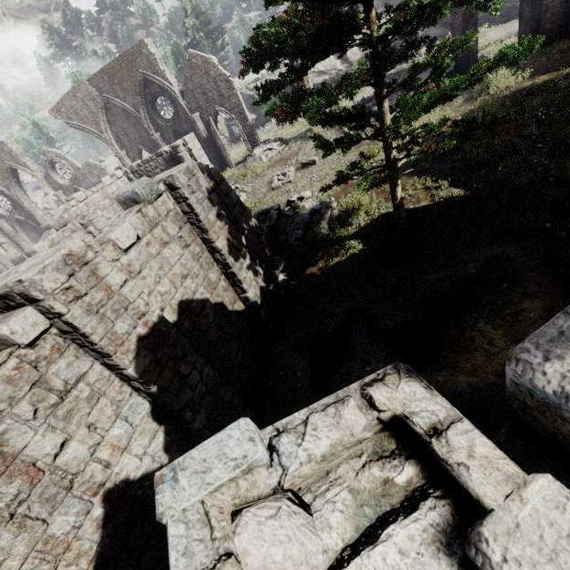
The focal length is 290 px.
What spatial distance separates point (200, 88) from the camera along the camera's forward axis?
67.5 ft

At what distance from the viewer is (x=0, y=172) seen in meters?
26.1

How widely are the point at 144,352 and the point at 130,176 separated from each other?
16917 millimetres

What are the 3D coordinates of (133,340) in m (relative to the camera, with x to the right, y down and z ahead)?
(-2.67, 0.98, 5.18)

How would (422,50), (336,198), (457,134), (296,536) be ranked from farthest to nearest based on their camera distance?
(422,50), (336,198), (457,134), (296,536)

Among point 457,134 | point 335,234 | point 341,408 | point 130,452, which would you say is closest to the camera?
point 341,408

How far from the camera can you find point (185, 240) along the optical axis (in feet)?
25.2

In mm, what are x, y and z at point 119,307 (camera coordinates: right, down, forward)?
(-2845, 377, 5057)

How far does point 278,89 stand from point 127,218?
4604mm

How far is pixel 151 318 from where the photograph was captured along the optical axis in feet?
18.5

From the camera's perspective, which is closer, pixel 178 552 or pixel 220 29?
pixel 178 552

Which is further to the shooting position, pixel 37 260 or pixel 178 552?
pixel 37 260

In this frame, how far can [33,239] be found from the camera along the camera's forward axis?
30.6 m

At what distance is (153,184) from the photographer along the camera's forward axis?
6921mm

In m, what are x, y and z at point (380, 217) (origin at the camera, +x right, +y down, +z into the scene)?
(3.78, -2.69, 11.62)

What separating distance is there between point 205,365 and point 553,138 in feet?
44.2

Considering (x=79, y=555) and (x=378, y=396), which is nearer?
(x=378, y=396)

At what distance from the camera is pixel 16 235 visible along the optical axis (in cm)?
3006

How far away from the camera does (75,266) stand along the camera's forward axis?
14.8 ft

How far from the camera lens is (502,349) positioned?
6777 mm

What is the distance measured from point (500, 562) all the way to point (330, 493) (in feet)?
2.02

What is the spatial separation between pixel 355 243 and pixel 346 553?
10749mm

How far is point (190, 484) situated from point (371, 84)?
960 cm
